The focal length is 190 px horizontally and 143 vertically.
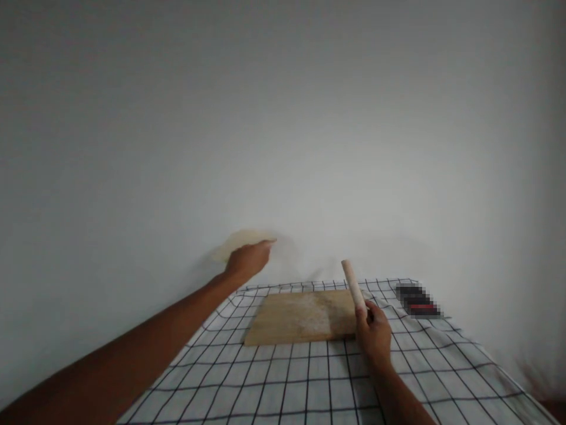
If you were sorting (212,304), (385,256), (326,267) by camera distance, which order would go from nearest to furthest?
1. (212,304)
2. (385,256)
3. (326,267)

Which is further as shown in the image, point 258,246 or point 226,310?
point 226,310

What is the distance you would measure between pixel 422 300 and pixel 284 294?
1.383 ft

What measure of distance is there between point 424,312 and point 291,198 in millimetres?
572

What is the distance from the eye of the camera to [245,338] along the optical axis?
1.507 ft

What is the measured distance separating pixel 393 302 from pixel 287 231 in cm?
43.5

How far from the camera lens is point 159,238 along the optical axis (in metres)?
0.685

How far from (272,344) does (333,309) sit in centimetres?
17.2

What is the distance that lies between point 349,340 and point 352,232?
1.204 ft

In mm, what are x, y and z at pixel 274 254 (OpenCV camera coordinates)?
(-21, 195, 675)

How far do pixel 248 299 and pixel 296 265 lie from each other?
19.8 centimetres

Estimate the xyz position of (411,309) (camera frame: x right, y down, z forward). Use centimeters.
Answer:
(34.1, 34.9, 43.2)

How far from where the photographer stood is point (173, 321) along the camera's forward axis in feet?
1.011

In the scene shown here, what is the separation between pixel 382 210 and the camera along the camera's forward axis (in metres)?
0.551

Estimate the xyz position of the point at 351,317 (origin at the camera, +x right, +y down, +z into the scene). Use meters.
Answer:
(0.173, 0.356, 0.446)

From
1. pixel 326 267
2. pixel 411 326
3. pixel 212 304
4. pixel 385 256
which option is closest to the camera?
pixel 212 304

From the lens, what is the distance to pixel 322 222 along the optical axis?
62.6 cm

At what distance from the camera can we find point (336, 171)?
1.926 feet

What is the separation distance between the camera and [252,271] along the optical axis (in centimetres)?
40.0

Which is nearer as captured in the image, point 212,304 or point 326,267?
point 212,304

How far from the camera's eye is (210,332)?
517mm

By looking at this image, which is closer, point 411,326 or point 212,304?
point 212,304

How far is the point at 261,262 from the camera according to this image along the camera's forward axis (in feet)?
1.388
